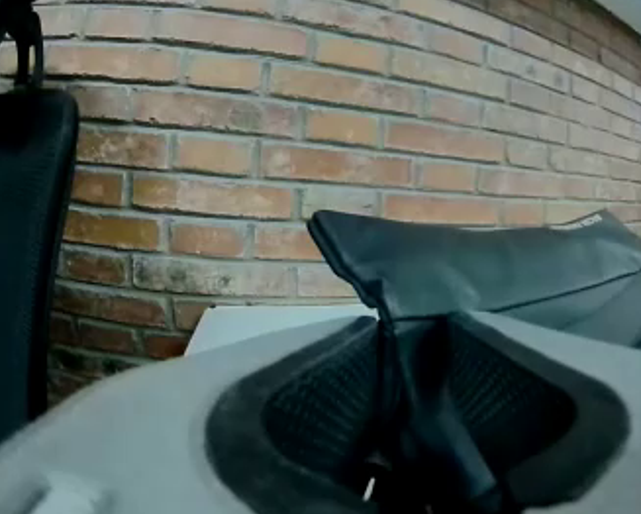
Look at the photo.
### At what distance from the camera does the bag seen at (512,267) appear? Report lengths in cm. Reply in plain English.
From the lens, the bag seen at (512,267) is about 11.8 cm away.

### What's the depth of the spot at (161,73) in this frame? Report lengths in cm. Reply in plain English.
Seen from the camera, the spot at (161,73) lies at a depth of 35.9 cm.

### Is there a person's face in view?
No, no face is visible.

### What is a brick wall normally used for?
It is used to enclose or support a building or divide spaces.

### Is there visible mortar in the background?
Yes, pale mortar lines.

